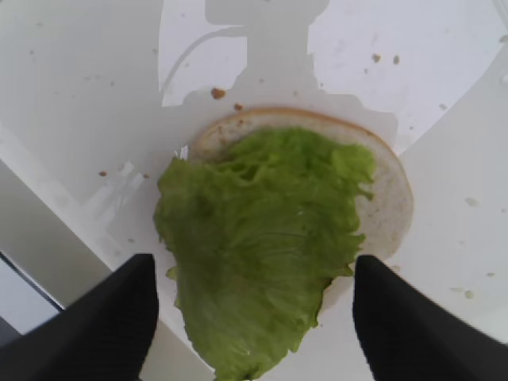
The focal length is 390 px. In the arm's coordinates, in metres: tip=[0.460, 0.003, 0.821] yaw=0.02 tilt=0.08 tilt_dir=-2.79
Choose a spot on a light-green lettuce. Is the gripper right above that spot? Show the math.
Light-green lettuce: at (262, 239)
Going straight down, the gripper lands at: (257, 263)
Error right in the picture ≈ 0.001 m
Error up in the picture ≈ 0.008 m
Picture right, in the arm's axes = (cos(yaw), sin(yaw)) = (cos(0.02), sin(0.02)) = (1.000, 0.020)
Picture up, in the arm's axes = (-sin(yaw), cos(yaw)) = (-0.020, 1.000)
Move = error right × picture right + error up × picture up = 0.001 × (1.000, 0.020) + 0.008 × (-0.020, 1.000) = (0.001, 0.008) m
Goal = tip + move = (0.460, 0.003) + (0.001, 0.008) = (0.461, 0.011) m
Length of the move = √(0.001² + 0.008²) = 0.008 m
Lined up (within 0.02 m)? 0.008 < 0.02, so yes
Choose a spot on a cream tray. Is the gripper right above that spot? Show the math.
Cream tray: at (444, 96)
Going straight down, the gripper lands at: (257, 263)
Error right in the picture ≈ 0.063 m
Error up in the picture ≈ 0.050 m
Picture right, in the arm's axes = (cos(yaw), sin(yaw)) = (cos(0.02), sin(0.02)) = (1.000, 0.020)
Picture up, in the arm's axes = (-sin(yaw), cos(yaw)) = (-0.020, 1.000)
Move = error right × picture right + error up × picture up = 0.063 × (1.000, 0.020) + 0.050 × (-0.020, 1.000) = (0.062, 0.051) m
Goal = tip + move = (0.460, 0.003) + (0.062, 0.051) = (0.522, 0.054) m
Length of the move = √(0.062² + 0.051²) = 0.080 m
Lined up (within 0.02 m)? 0.080 ≥ 0.02, so no
